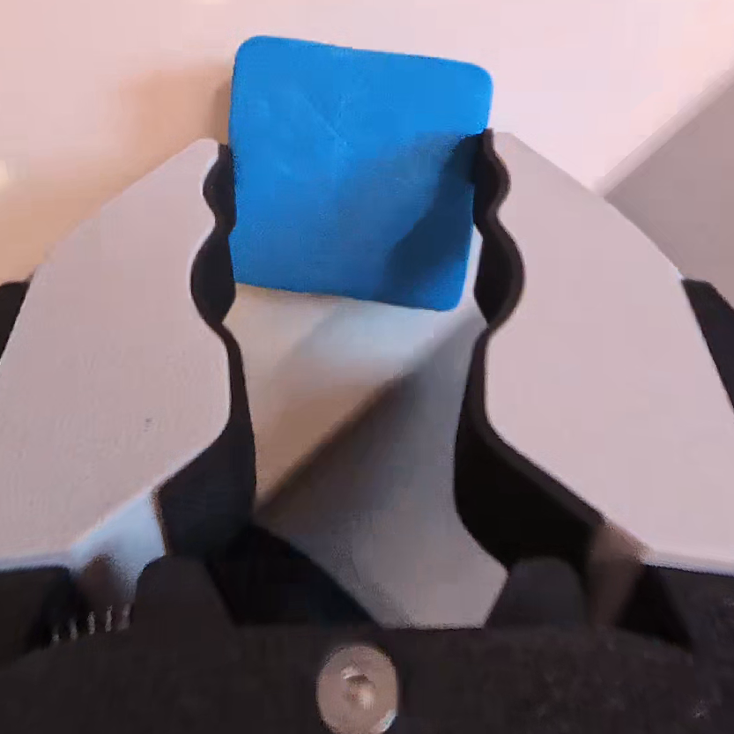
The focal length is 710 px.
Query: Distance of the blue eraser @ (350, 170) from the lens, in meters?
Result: 0.132 meters
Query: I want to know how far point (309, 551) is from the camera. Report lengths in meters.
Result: 0.188 meters
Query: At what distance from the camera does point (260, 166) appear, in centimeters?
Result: 13.2 centimeters
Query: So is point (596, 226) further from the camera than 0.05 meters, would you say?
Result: yes
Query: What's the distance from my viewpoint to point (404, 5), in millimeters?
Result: 141 millimeters
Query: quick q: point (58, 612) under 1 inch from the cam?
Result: no
